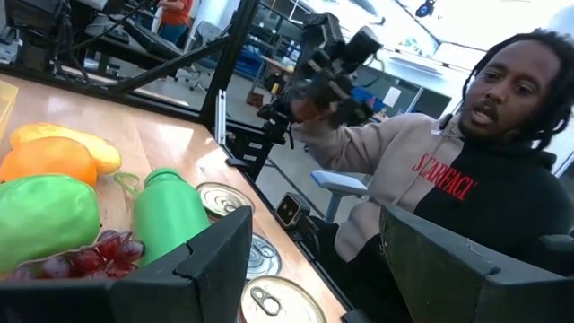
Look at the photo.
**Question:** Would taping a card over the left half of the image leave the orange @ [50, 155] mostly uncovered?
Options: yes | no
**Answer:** no

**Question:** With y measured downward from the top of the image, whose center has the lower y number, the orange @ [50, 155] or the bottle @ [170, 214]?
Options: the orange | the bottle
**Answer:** the orange

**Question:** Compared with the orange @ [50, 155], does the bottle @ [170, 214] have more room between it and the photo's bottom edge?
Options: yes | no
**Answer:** no

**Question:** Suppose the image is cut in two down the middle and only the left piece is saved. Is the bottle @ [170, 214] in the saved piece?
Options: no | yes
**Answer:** yes

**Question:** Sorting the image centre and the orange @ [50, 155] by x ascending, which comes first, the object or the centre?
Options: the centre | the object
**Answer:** the object

